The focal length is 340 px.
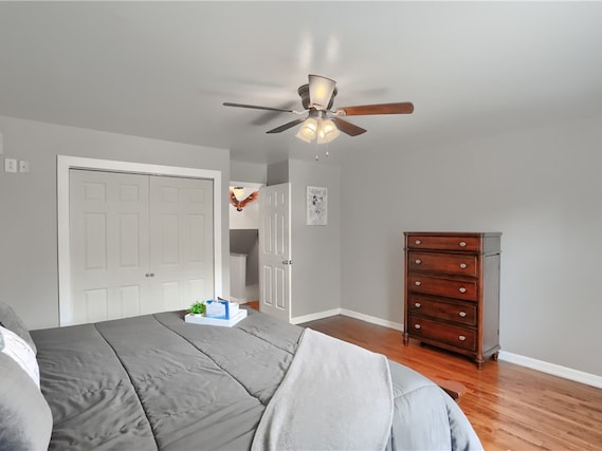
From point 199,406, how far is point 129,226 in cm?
284

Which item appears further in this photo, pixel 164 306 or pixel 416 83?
pixel 164 306

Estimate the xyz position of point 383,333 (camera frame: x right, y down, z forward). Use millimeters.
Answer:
(1031, 1347, 4293)

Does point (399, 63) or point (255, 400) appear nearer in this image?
point (255, 400)

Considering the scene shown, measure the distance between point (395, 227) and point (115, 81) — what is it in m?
3.44

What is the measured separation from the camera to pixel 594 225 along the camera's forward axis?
2904 millimetres

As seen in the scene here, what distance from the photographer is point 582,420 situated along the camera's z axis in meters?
2.33

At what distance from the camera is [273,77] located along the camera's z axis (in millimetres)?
2178

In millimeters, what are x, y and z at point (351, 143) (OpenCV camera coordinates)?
(573, -928, 3875)

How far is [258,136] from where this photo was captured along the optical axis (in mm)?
3605

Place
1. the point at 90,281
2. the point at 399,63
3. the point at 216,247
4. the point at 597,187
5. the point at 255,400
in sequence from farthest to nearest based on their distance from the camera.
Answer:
the point at 216,247
the point at 90,281
the point at 597,187
the point at 399,63
the point at 255,400

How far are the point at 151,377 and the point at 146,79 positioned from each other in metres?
1.79

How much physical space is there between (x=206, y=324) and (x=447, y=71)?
221 cm

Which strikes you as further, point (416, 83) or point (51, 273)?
point (51, 273)

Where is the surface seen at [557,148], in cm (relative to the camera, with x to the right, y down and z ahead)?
(233, -70, 311)

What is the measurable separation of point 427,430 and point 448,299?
7.69 feet

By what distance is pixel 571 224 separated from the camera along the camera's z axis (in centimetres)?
303

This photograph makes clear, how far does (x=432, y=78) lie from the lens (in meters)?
2.20

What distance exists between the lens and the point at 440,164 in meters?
4.01

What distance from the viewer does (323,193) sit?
5075 millimetres

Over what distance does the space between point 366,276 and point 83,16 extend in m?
4.15

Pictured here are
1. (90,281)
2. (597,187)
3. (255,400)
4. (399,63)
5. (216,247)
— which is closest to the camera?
(255,400)

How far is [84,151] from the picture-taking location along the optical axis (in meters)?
3.34
